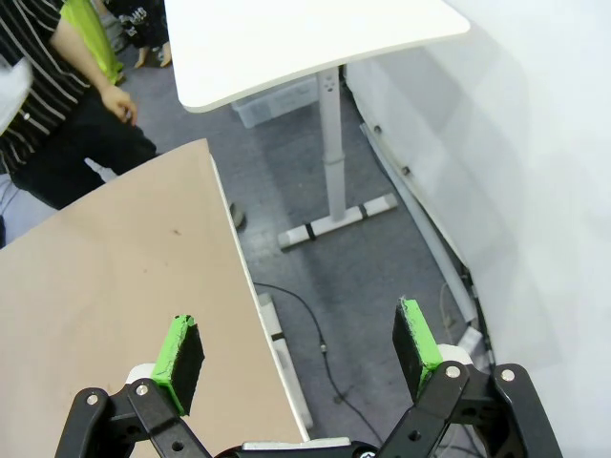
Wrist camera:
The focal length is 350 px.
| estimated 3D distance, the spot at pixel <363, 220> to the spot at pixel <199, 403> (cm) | 130 |
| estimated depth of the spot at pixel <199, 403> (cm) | 35 |
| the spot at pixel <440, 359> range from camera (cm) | 9 |
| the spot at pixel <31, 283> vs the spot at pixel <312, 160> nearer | spot at pixel <31, 283> |
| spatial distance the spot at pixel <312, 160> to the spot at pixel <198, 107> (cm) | 120 |
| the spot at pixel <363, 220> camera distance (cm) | 156 |
